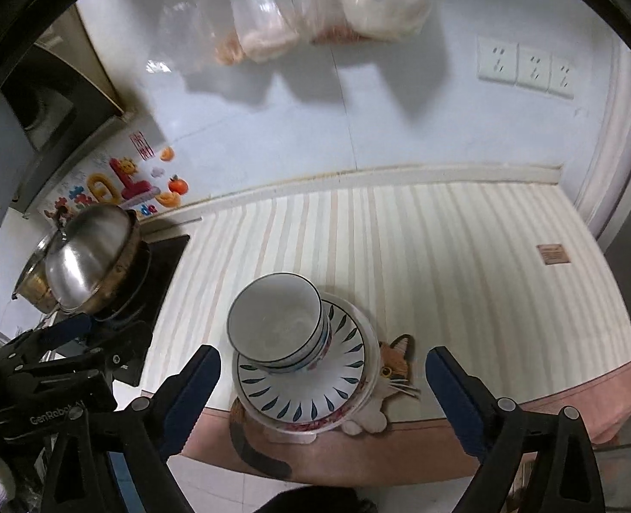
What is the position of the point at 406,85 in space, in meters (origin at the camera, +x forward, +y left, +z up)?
(0.377, -0.158, 0.308)

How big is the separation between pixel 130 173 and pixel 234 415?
2.062 feet

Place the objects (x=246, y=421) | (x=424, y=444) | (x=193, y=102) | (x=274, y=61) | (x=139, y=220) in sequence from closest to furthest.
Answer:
(x=424, y=444) → (x=246, y=421) → (x=274, y=61) → (x=193, y=102) → (x=139, y=220)

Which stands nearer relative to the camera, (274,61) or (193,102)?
(274,61)

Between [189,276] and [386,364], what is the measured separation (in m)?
0.44

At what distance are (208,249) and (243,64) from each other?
0.40 metres

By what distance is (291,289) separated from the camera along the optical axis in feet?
0.99

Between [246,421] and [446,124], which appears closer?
[246,421]

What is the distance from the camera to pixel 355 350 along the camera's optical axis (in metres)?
0.32

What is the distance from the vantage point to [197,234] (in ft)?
2.02

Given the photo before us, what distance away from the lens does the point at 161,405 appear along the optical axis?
0.226 feet

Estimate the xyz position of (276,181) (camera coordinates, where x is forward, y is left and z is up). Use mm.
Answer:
(582, 90, 173)

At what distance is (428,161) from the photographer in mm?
503

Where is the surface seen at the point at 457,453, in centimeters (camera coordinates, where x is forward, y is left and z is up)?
(22.4, -17.8, -24.3)

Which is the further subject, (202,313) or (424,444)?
(202,313)

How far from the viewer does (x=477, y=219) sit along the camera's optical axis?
445 mm

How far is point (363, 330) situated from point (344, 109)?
38.4 cm

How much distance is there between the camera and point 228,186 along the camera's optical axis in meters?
0.60

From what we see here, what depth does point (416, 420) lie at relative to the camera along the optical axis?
270 mm

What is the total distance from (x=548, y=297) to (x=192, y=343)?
62.9cm

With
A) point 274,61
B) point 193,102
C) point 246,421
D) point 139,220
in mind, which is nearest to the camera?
point 246,421

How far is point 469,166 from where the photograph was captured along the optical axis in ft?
1.59

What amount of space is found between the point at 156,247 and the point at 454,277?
2.338ft
